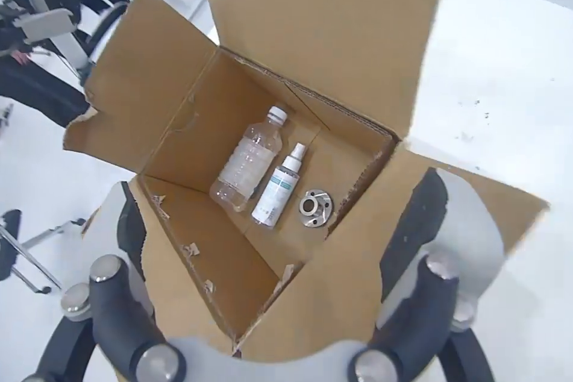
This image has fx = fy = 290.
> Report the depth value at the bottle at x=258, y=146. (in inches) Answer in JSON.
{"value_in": 18.4}
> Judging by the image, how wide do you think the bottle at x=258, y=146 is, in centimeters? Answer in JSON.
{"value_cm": 6.3}
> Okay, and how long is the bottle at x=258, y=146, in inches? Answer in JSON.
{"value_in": 7.2}
